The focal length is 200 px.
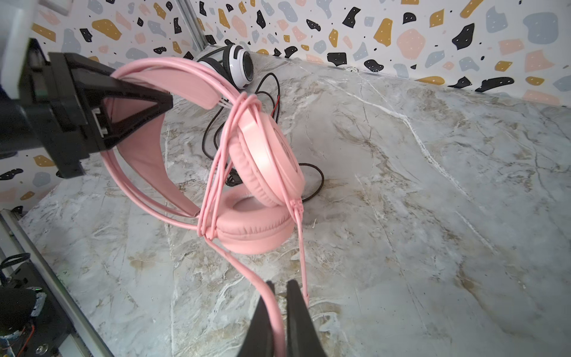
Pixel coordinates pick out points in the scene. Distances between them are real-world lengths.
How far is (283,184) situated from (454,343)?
283 mm

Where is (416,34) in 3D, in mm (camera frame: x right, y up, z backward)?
(295, 289, -436)

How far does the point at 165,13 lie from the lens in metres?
0.65

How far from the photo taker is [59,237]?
425 millimetres

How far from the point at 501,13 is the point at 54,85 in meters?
0.63

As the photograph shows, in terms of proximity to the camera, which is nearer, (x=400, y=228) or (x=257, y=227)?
(x=257, y=227)

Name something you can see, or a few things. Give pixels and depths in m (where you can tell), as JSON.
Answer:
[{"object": "pink headset", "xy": [265, 161], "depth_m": 0.183}, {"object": "pink cable", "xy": [244, 271]}]

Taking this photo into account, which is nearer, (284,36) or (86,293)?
(86,293)

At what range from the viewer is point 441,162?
1.182 feet

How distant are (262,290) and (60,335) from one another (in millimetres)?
455

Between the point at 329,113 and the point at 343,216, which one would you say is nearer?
the point at 343,216

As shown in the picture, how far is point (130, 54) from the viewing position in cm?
61.1

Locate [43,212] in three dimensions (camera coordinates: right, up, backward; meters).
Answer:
(-0.557, -0.078, -0.468)

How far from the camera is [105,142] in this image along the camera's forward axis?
190 millimetres

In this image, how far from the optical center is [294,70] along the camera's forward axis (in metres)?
0.57

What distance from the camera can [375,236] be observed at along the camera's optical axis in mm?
317

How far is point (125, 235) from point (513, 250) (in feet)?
2.11

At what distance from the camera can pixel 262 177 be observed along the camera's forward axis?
0.18 metres
